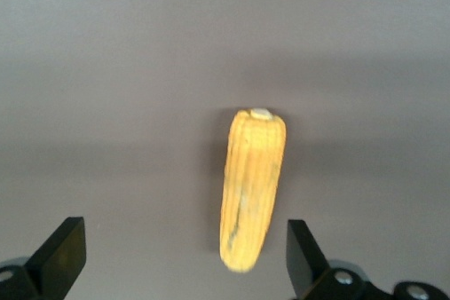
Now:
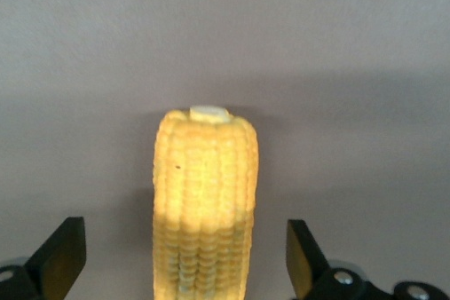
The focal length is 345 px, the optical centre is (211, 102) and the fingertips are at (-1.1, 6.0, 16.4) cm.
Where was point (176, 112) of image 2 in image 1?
[243, 111]
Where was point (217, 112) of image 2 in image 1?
[265, 112]
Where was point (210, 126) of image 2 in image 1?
[263, 121]
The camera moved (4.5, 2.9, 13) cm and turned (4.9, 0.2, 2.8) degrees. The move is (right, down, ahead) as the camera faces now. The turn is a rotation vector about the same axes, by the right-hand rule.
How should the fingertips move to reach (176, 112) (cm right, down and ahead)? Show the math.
In image 1: (243, 111)
Lens distortion: small
Corrected for the turn = (243, 111) rotated by (-4.9, -0.2, -2.8) degrees = (243, 139)
Parallax in x = 243 − 176 = 67 px
Pixels from centre = 243 − 211 = 32 px
Depth = (focal length × move right − pixels from centre × move ahead) ÷ parallax = (345 × 4.5 − 32 × 13) ÷ 67 = (1552.5 − 416) ÷ 67 = 1136.5 ÷ 67 = 17.0 cm
Right of the camera = (x − centre x) × depth ÷ focal length = (176 − 211) × 17.0 ÷ 345 = -1.7 cm
Down from the camera = (y − centre y) × depth ÷ focal length = (112 − 102) × 17.0 ÷ 345 = 0.5 cm
From the fingertips = (right, down, depth) − fingertips = (-1.7, 0.5, 17.0) − (-1.1, 6.0, 16.4) = (-0.6, -5.5, 0.6) cm
Between the fingers? no
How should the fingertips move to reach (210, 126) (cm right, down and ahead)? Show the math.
In image 1: (263, 121)
Lens distortion: small
Corrected for the turn = (263, 121) rotated by (-4.9, -0.2, -2.8) degrees = (264, 148)
Parallax in x = 264 − 210 = 54 px
Pixels from centre = 264 − 211 = 53 px
Depth = (focal length × move right − pixels from centre × move ahead) ÷ parallax = (345 × 4.5 − 53 × 13) ÷ 54 = (1552.5 − 689) ÷ 54 = 863.5 ÷ 54 = 16.0 cm
Right of the camera = (x − centre x) × depth ÷ focal length = (210 − 211) × 16.0 ÷ 345 = 0.0 cm
Down from the camera = (y − centre y) × depth ÷ focal length = (126 − 102) × 16.0 ÷ 345 = 1.1 cm
From the fingertips = (right, down, depth) − fingertips = (0.0, 1.1, 16.0) − (-1.1, 6.0, 16.4) = (1.1, -4.9, -0.4) cm
Between the fingers? no
